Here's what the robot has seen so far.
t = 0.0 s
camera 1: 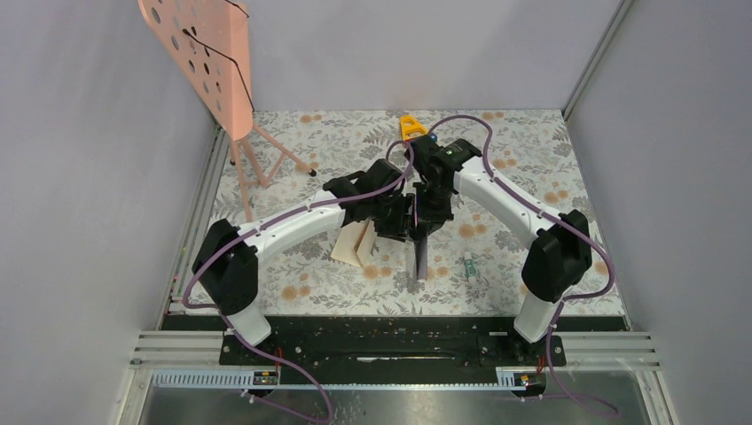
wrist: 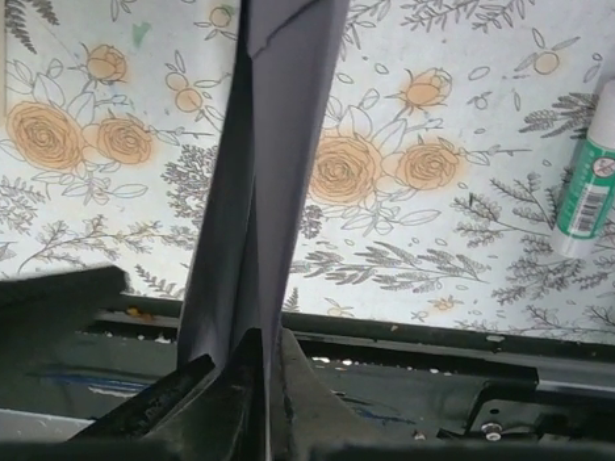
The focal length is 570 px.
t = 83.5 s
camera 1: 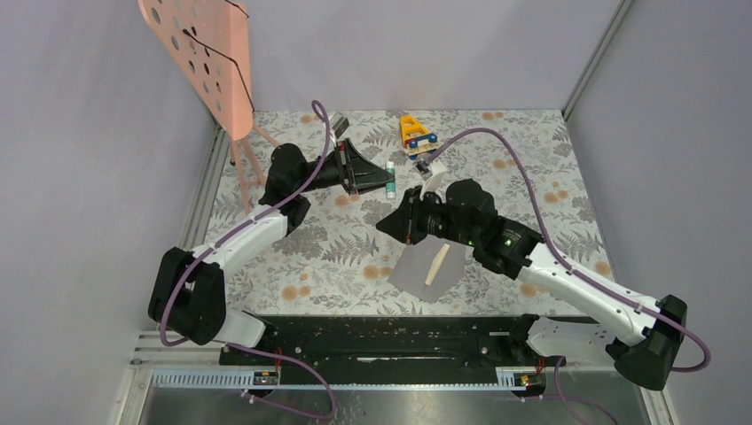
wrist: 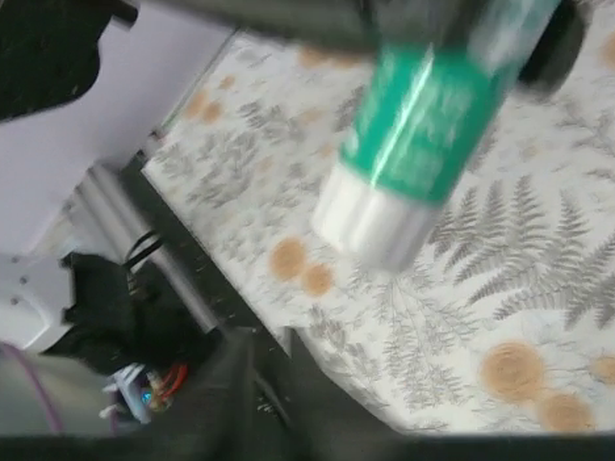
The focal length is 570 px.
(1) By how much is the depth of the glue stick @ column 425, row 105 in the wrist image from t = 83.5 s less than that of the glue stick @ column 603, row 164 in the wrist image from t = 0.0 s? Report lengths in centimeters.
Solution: 16.3 centimetres
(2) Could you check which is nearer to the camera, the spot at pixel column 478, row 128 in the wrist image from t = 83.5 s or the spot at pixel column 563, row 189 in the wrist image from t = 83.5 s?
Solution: the spot at pixel column 478, row 128 in the wrist image from t = 83.5 s
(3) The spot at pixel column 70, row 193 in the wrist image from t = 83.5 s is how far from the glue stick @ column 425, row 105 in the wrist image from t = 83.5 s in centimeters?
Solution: 75.2 centimetres
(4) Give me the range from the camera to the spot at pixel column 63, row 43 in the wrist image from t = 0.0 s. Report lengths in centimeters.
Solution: 24.8 centimetres
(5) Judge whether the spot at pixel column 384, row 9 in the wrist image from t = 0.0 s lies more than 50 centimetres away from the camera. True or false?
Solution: false
